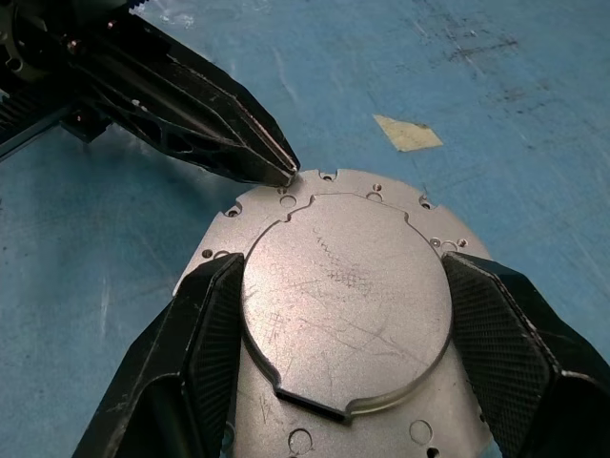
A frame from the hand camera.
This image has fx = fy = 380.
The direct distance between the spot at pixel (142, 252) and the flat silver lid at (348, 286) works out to 8.5 centimetres.
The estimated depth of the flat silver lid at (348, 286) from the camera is 9.5 centimetres.
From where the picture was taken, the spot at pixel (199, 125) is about 11.0 centimetres away.
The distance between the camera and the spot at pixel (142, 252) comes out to 14.1 centimetres.
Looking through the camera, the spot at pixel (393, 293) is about 9.5 centimetres away.
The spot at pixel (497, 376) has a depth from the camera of 7.5 centimetres.
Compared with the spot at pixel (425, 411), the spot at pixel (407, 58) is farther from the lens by 14.0 centimetres.
